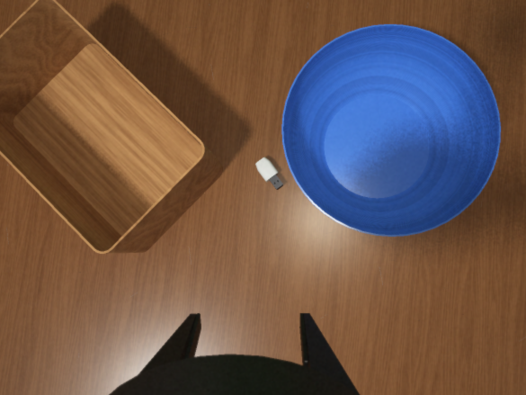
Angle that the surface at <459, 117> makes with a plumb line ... 38°
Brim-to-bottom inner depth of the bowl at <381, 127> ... 6 cm
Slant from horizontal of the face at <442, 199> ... 55°
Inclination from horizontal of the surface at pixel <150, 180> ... 0°
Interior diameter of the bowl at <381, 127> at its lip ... 17 cm
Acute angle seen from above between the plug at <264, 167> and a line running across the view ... 54°
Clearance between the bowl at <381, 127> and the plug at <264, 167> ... 3 cm
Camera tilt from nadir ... 9°
